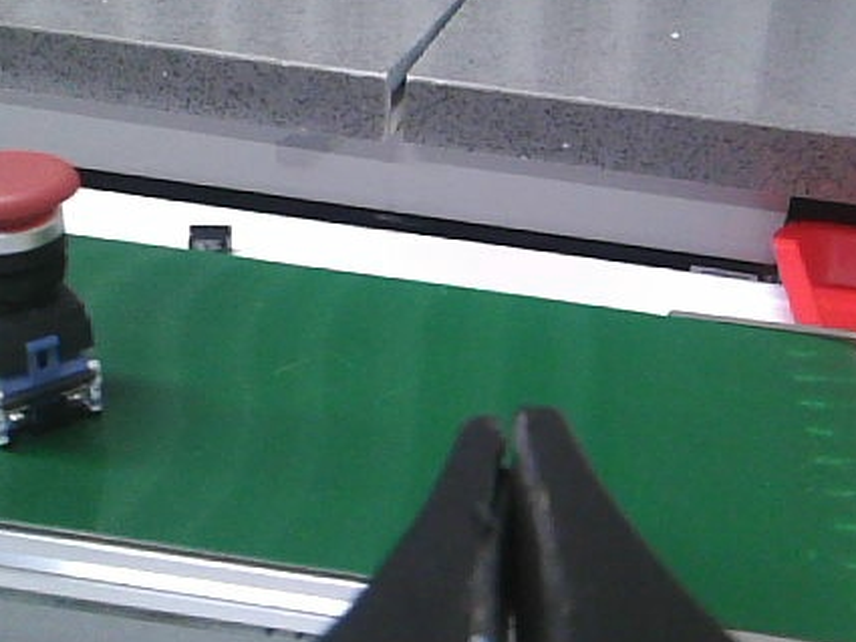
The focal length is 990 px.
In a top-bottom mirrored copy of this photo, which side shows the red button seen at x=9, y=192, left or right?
left
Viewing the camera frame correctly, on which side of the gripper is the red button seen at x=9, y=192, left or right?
left
